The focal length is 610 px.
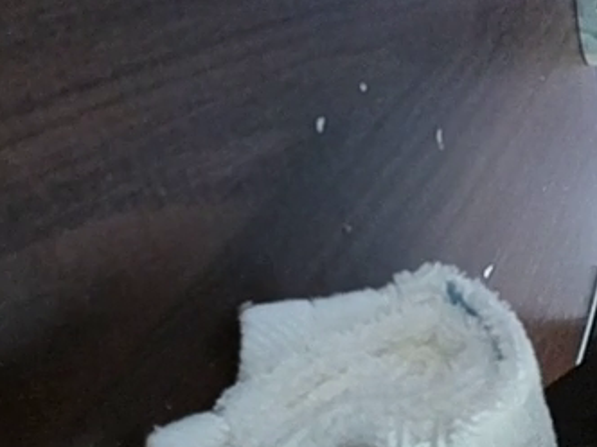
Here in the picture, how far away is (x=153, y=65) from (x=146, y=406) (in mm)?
55

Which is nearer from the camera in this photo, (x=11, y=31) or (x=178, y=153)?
(x=11, y=31)

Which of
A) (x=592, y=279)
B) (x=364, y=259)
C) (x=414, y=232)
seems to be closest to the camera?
(x=364, y=259)

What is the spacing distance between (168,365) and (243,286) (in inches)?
0.88

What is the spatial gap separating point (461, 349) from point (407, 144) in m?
0.082

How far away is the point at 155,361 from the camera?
9.5 centimetres

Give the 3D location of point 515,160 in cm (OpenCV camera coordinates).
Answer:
(9.6, -2.8, 25.6)

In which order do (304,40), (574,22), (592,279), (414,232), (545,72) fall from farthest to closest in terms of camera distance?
(592,279) → (574,22) → (545,72) → (414,232) → (304,40)

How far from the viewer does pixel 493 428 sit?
3.46 inches

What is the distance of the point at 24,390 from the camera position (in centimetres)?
7.6

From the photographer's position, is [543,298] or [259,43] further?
[543,298]

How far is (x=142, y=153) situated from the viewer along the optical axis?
9.2cm

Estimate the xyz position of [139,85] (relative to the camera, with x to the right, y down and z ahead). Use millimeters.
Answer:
(-25, -21, 91)

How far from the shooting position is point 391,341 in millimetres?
102

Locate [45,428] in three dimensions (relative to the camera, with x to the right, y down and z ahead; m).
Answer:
(-0.036, 0.029, 0.078)

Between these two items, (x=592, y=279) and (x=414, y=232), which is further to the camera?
(x=592, y=279)

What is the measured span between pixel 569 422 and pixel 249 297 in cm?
7.7

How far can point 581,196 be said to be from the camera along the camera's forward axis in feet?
1.338

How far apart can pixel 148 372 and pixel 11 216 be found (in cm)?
3.4

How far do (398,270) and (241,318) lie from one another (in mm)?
65

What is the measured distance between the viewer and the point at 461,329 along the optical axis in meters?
0.101

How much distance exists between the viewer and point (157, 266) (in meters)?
0.096

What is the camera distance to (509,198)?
9.87 inches
